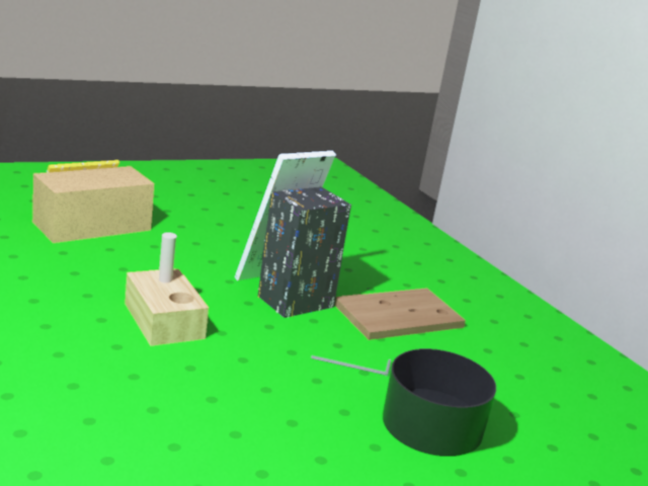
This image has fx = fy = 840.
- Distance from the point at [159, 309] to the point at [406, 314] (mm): 301
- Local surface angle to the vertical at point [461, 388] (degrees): 1
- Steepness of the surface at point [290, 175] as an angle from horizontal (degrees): 72
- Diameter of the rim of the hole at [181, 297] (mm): 27
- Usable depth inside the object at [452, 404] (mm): 47
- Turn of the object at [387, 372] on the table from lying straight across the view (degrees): 11
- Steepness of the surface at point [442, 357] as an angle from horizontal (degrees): 89
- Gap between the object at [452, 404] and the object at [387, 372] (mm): 37
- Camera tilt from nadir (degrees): 67
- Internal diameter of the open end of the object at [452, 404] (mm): 99
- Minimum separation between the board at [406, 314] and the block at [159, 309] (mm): 180
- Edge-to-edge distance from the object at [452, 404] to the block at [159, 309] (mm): 209
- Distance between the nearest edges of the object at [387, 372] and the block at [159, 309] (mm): 115
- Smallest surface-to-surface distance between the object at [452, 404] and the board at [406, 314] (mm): 111
